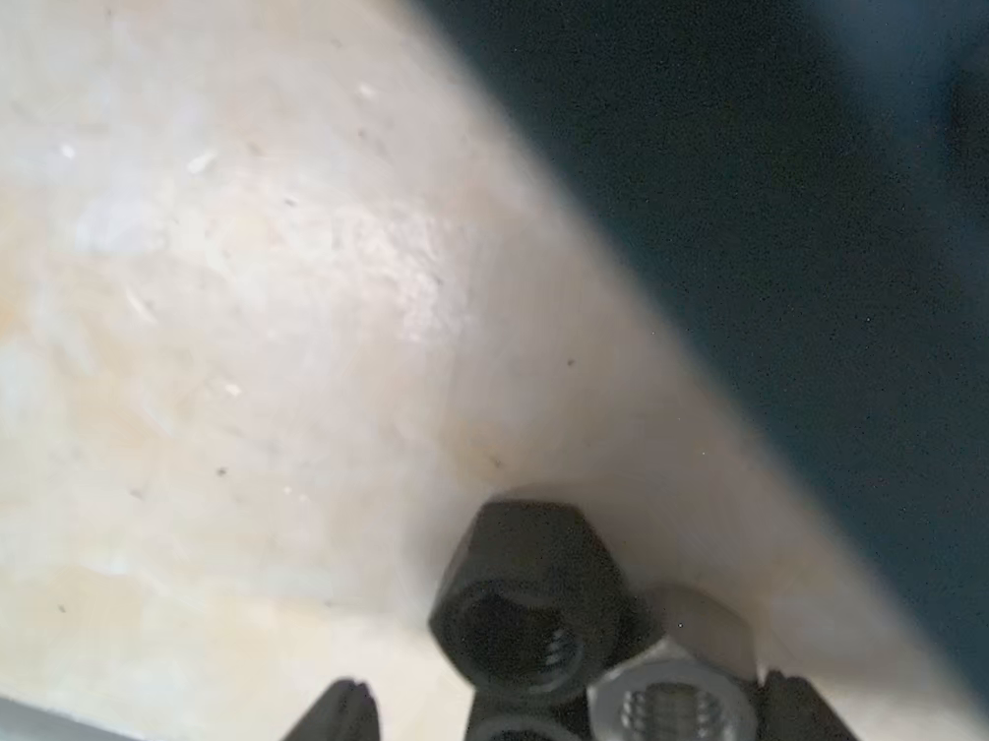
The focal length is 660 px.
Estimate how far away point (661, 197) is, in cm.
7.9
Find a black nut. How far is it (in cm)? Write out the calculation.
Location: (526, 611)
Edges: (447, 573), (619, 630)
Apparent span = √((619 − 447)² + (630 − 573)²) = 181 px
True span ≈ 2.5 cm
Depth = focal length × true span ÷ apparent span = 660 × 2.5 ÷ 181 = 9.1 cm
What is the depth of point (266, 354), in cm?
9.3
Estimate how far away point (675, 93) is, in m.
0.074
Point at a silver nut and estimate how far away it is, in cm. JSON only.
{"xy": [671, 706], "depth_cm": 10.0}
